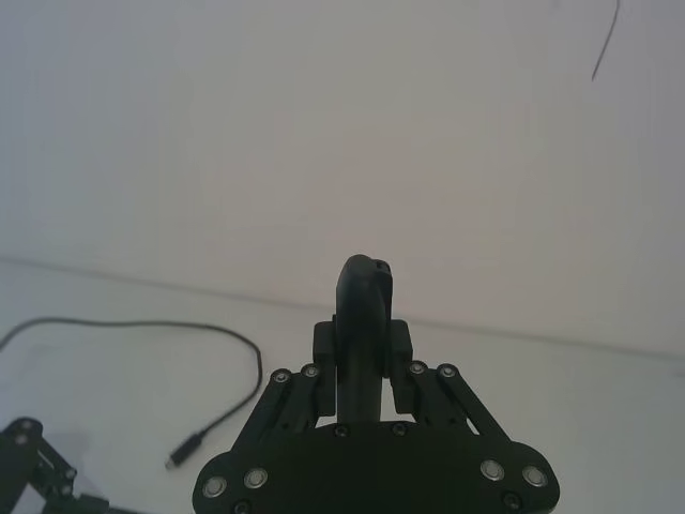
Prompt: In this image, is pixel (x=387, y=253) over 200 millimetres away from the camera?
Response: yes

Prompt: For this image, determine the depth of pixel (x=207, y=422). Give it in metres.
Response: 0.364

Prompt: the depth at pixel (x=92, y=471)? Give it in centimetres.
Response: 32.2

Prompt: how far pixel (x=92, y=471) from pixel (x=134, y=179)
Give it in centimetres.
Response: 41.4

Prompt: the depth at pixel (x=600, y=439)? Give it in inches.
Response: 14.3

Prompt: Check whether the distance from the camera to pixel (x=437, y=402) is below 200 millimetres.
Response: yes

